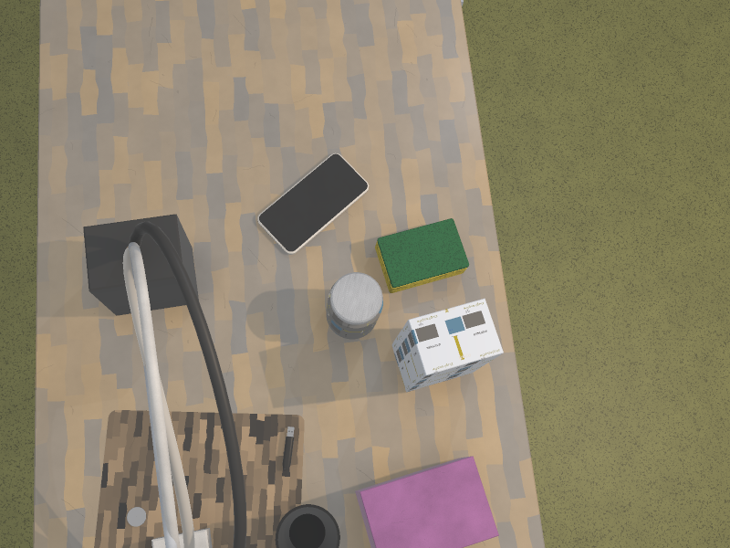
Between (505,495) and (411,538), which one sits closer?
(411,538)

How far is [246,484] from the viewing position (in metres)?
0.923

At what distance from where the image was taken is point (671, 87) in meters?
1.912

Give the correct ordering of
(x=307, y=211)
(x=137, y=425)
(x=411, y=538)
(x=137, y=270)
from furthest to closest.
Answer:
(x=307, y=211)
(x=137, y=425)
(x=411, y=538)
(x=137, y=270)

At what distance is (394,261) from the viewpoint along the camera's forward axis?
38.47 inches

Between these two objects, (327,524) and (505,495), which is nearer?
(327,524)

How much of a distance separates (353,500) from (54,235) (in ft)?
1.700

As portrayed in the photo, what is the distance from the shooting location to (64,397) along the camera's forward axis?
93.3 centimetres

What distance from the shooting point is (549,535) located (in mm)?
1594

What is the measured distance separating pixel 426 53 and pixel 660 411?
1.032 metres

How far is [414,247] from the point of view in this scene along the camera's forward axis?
0.985 m

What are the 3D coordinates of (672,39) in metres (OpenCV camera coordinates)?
(0.801, -0.609, 1.951)

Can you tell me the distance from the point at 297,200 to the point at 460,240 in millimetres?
226

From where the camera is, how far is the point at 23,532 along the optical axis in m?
1.512

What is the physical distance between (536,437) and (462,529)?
33.02 inches

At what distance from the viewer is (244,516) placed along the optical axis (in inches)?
29.65

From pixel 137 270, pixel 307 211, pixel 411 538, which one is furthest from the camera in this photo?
pixel 307 211

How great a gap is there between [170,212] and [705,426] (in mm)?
1301

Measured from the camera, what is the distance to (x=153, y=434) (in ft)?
2.369

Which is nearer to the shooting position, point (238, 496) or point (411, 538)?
point (238, 496)

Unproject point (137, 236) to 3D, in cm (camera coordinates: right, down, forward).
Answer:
(-24.7, -4.1, 81.3)

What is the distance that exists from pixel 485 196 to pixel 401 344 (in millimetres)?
271

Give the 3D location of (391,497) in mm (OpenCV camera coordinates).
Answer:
(31, 255, 857)
